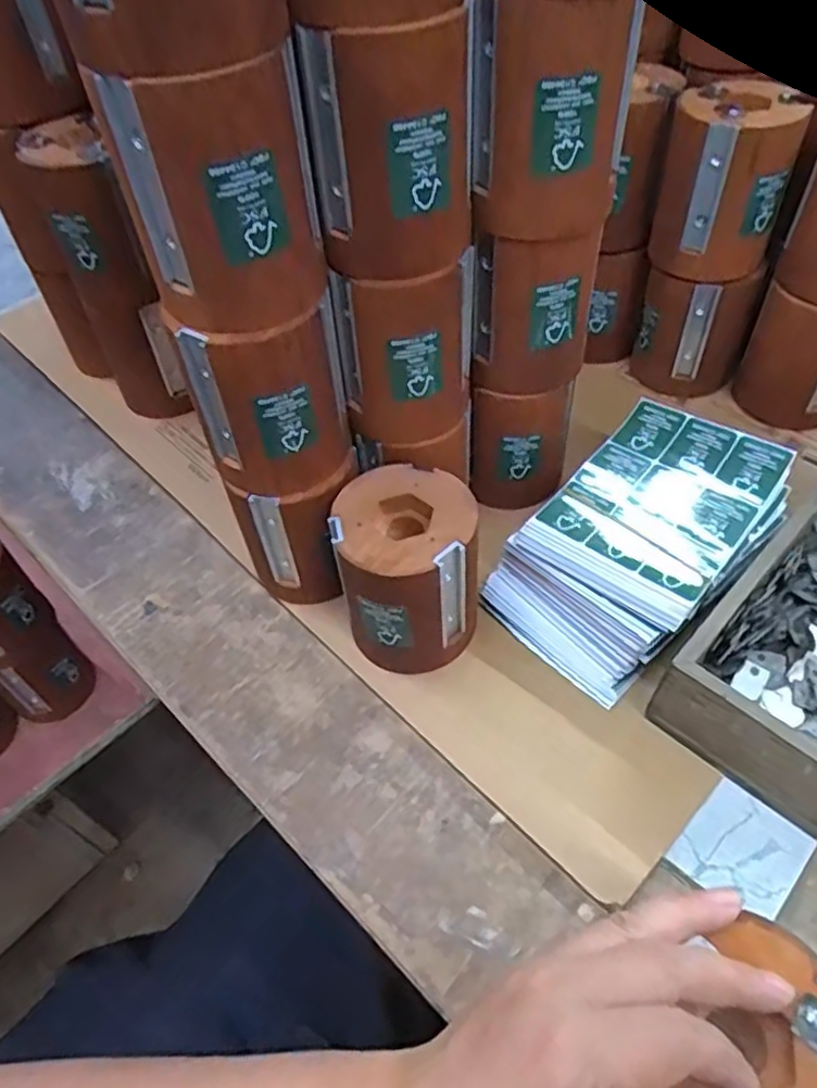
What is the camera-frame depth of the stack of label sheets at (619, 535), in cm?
43.8
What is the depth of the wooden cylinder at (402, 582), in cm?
41.2
